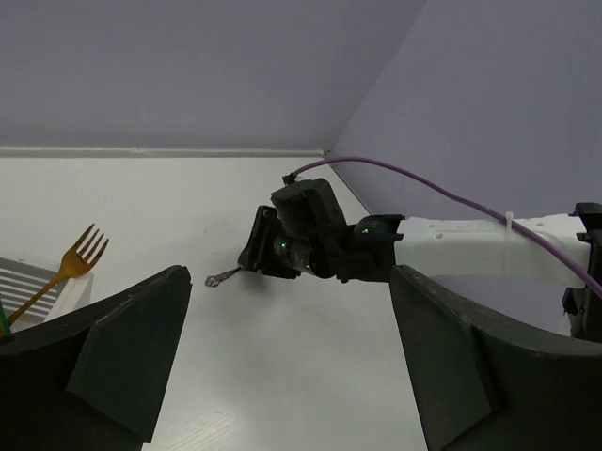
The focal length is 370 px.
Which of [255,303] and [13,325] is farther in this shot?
[255,303]

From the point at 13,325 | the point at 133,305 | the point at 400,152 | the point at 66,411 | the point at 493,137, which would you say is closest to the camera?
the point at 66,411

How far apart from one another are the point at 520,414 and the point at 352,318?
61.2 cm

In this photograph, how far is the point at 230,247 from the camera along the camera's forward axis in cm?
63.8

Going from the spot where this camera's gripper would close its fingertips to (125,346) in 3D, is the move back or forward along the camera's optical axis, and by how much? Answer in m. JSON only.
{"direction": "back", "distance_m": 0.052}

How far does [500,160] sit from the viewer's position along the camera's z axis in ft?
2.486

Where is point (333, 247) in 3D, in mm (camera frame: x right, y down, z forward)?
(35, 19, 430)

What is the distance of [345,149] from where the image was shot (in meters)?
1.046

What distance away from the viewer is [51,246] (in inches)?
19.21

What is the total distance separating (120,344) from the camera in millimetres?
95

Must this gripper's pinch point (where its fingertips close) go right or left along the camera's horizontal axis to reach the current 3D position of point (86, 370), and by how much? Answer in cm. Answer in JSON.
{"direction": "left", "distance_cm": 4.2}

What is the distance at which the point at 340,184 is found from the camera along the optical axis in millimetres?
969

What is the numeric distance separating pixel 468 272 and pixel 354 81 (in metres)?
0.670

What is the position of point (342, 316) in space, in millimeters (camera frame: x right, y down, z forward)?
(69, 151, 653)

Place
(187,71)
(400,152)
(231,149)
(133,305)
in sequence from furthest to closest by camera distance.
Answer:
(400,152) → (231,149) → (187,71) → (133,305)

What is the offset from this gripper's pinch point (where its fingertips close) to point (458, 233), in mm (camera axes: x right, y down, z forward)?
(167, -14, 233)

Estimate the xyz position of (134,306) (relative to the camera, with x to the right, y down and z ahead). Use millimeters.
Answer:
(-47, 21, 102)

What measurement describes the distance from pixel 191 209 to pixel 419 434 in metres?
0.525

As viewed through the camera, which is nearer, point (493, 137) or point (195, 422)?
point (195, 422)

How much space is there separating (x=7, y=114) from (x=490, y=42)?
0.875m

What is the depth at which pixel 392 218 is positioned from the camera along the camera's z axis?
437 mm

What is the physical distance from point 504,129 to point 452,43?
224 millimetres

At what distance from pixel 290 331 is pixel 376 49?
0.682 m

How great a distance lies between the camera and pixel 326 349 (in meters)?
0.587

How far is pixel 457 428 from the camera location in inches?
3.45

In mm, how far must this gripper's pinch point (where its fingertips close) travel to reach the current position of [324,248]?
291

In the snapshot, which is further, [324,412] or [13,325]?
[324,412]
